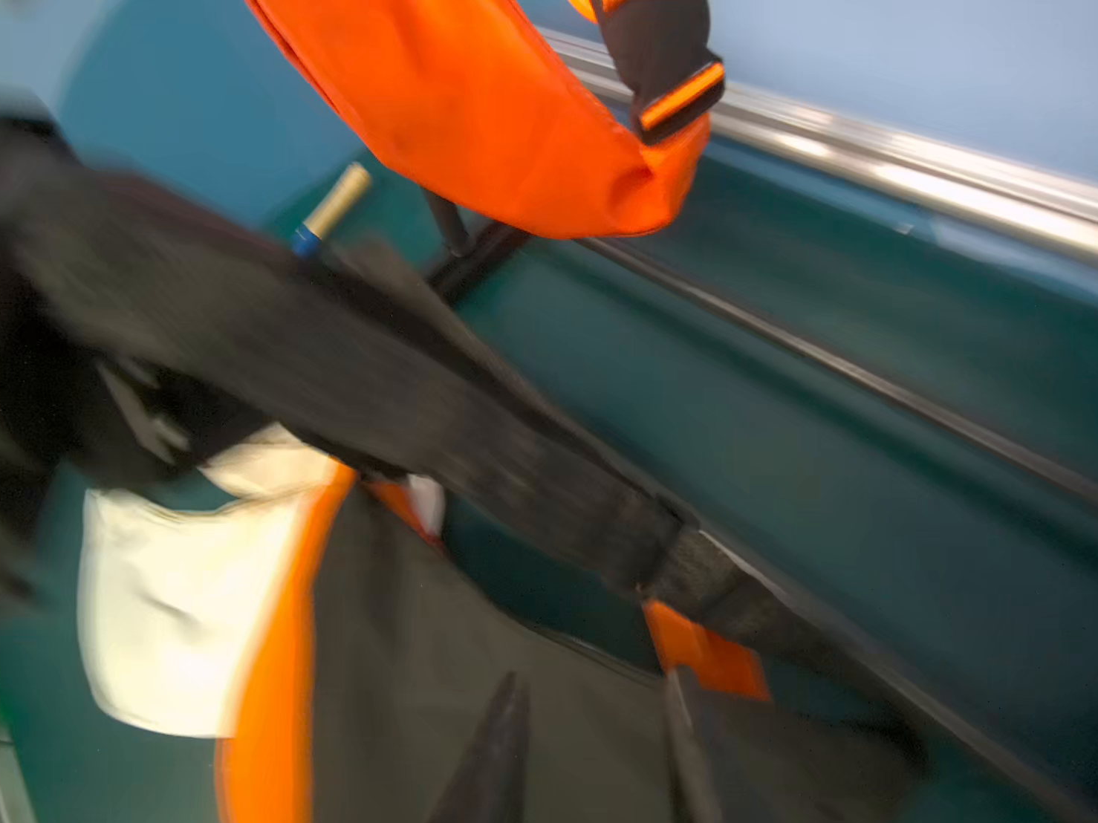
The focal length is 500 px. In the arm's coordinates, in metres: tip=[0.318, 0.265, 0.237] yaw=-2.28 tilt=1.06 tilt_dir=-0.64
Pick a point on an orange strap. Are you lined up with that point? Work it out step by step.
Orange strap: pixel (442, 79)
Where the gripper would land if it went straight down: (634, 763)
Offset right in the picture ~ -0.074 m
Offset up in the picture ~ 0.265 m
Picture right, in the arm's axes = (cos(yaw), sin(yaw)) = (cos(-2.28), sin(-2.28)) = (-0.651, -0.759)
Picture up, in the arm's axes = (-sin(yaw), cos(yaw)) = (0.759, -0.651)
Move = offset right * picture right + offset up * picture up = -0.074 * (-0.651, -0.759) + 0.265 * (0.759, -0.651) = (0.249, -0.116) m
Goal = tip + move = (0.318, 0.265) + (0.249, -0.116) = (0.567, 0.149) m
Length of the move = sqrt(0.249**2 + (-0.116)**2) = 0.275 m
Lined up (within 0.02 m)? 0.275 >= 0.02, so no
